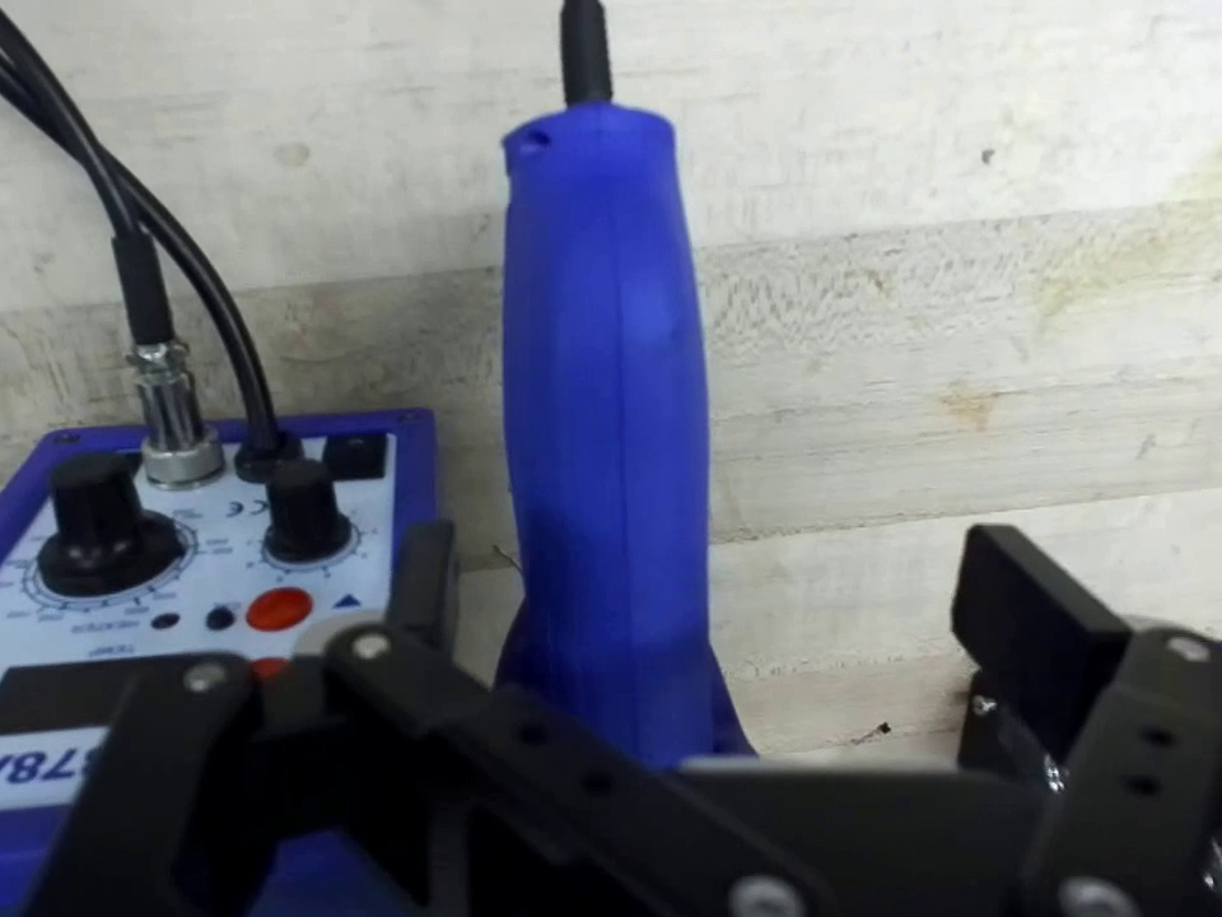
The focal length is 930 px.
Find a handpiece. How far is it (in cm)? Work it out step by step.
Position in the image: (612, 422)
Edge pixels: (506, 446), (708, 424)
Size in the image = √((708 − 506)² + (446 − 424)²) = 203 px
True size ≈ 3.7 cm
Distance = focal length × true size / size in the image = 930 × 3.7 / 203 = 17.0 cm
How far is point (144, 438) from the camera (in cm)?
23.8
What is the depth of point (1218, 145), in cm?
24.4
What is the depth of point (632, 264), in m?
0.16
